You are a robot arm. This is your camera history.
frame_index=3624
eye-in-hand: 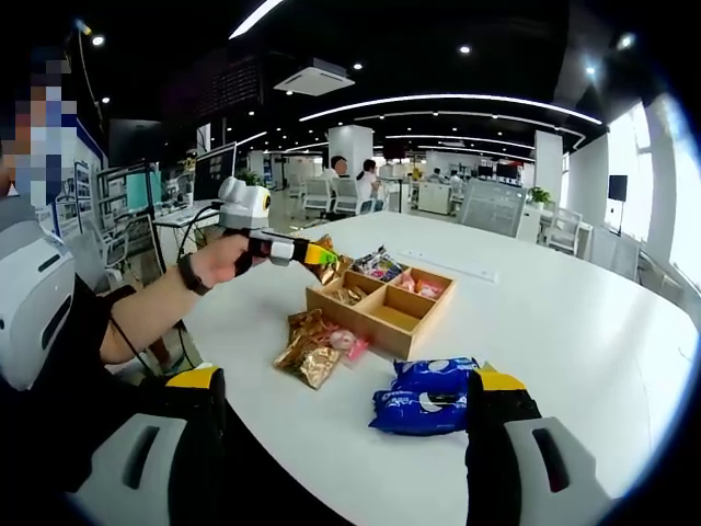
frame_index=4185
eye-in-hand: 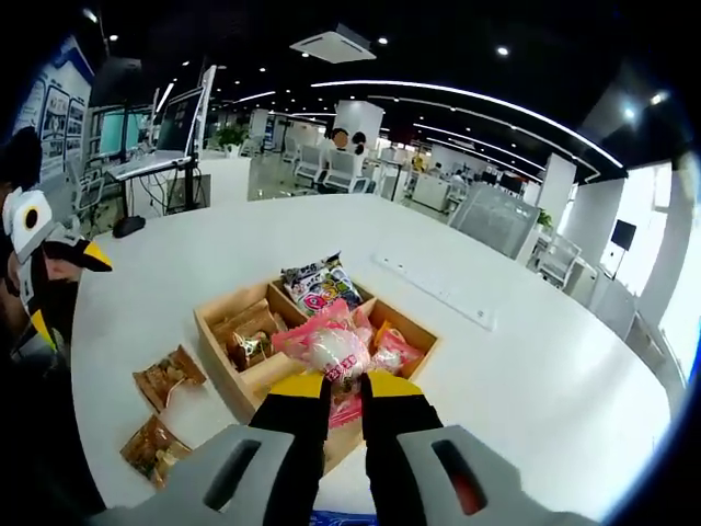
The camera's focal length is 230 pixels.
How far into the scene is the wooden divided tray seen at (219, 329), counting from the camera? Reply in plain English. Approximately 20.7 cm.
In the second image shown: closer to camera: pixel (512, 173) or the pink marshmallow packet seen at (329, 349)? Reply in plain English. The pink marshmallow packet seen at (329, 349).
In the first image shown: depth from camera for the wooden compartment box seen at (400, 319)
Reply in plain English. That's 37.8 cm.
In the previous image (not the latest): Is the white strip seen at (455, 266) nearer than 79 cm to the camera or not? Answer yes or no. Yes
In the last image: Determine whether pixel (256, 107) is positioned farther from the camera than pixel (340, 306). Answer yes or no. Yes
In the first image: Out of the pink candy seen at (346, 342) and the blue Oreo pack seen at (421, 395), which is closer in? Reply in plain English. That's the blue Oreo pack.
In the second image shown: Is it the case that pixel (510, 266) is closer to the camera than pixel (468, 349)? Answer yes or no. No
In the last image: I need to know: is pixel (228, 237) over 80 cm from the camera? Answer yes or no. No
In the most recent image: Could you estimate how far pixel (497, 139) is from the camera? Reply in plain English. Somewhere near 435.4 cm.
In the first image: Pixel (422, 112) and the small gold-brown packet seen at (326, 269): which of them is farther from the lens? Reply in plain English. Pixel (422, 112), it's more distant.
